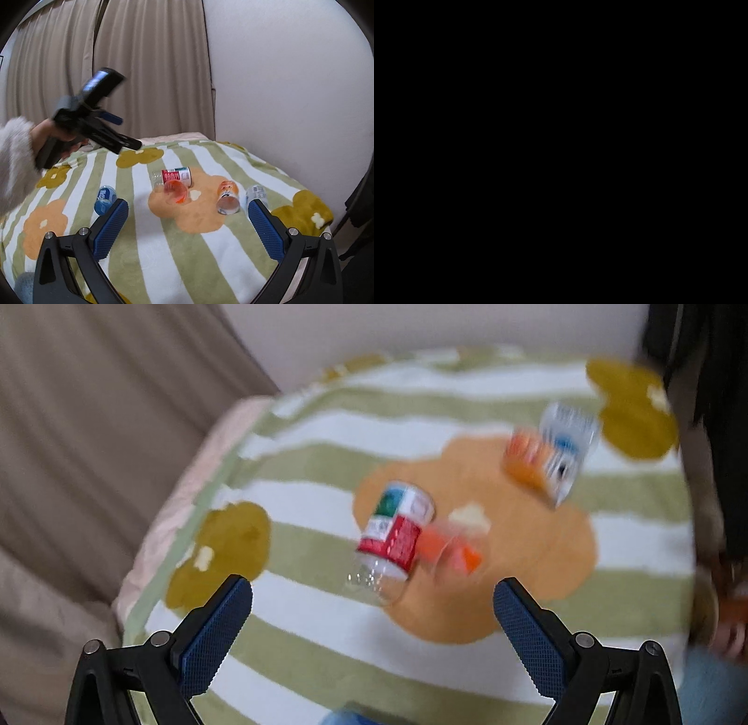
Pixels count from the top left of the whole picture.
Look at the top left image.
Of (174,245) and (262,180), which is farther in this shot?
(262,180)

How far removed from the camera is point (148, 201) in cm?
39.3

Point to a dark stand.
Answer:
(360, 199)

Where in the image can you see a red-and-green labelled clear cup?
(174, 176)

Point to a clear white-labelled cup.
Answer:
(256, 193)

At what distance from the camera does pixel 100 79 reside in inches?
7.09

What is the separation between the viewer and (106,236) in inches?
2.74

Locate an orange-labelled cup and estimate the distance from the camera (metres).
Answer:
(227, 198), 0.317 metres

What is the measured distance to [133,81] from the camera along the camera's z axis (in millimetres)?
885

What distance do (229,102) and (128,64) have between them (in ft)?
2.60

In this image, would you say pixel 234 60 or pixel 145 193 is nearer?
pixel 145 193

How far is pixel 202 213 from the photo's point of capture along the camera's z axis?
1.108 ft

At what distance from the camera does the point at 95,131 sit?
197mm

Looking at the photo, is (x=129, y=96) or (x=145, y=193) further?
(x=129, y=96)

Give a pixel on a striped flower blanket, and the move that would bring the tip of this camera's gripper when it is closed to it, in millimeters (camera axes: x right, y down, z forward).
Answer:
(163, 257), offset (-48, 153, 102)

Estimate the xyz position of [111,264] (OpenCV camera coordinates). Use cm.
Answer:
(-16.3, 22.3, 21.5)

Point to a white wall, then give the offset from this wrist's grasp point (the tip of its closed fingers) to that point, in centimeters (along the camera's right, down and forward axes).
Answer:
(292, 93), offset (45.9, -32.6, 33.5)

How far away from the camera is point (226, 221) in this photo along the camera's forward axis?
0.998ft

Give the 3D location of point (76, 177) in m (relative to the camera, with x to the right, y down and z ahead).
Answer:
(-0.491, 0.076, 0.496)

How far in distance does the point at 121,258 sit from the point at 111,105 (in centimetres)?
98.1

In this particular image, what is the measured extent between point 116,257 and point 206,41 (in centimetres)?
139.1

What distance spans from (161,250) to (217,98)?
3.422 ft

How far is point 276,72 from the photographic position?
1.652 feet
